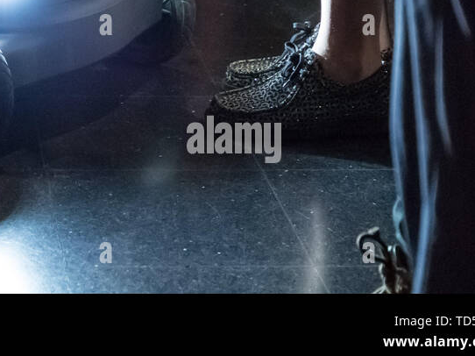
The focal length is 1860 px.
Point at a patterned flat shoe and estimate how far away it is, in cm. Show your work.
Position in the image: (308, 99)
Edge pixels: (213, 99), (388, 102)
Span in pixels = sqrt((388 - 213)^2 + (102 - 99)^2) = 175 px
Real span: about 25.7 cm
Distance = focal length * real span / span in pixels = 1860 * 25.7 / 175 = 273.2 cm
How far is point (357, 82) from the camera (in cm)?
271.2
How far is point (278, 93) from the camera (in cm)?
274.7
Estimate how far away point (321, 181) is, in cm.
258.6
